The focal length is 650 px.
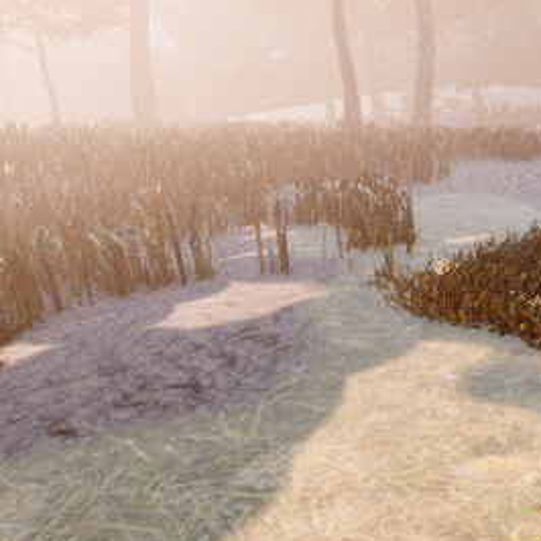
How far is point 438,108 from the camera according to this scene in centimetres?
7565

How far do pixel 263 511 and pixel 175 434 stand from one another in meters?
1.54

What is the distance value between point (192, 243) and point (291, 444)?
657 centimetres

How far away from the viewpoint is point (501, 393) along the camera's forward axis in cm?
526

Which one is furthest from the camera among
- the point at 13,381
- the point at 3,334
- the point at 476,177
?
the point at 476,177

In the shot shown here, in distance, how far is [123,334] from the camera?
337 inches

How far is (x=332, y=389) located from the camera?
19.0ft

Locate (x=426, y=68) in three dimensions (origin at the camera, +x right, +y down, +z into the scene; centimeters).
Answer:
(1019, -1258, 4418)

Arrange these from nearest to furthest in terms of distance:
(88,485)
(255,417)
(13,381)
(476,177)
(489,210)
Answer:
1. (88,485)
2. (255,417)
3. (13,381)
4. (489,210)
5. (476,177)

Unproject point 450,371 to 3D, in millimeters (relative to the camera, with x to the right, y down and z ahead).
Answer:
(1686, 951, 5881)

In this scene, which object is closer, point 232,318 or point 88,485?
point 88,485

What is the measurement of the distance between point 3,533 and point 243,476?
1.57 meters

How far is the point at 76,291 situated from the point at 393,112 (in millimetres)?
69746

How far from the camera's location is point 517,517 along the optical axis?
3.49 m

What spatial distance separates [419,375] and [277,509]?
2.43 m

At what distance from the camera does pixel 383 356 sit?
21.2ft

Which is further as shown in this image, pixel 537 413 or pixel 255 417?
pixel 255 417

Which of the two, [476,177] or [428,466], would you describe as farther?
[476,177]

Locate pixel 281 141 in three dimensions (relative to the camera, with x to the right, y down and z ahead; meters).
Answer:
(0.63, -5.51, 30.84)

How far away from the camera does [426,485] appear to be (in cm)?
397

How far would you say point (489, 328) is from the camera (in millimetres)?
6975

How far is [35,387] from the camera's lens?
6.94 m

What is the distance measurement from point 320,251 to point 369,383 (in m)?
7.06
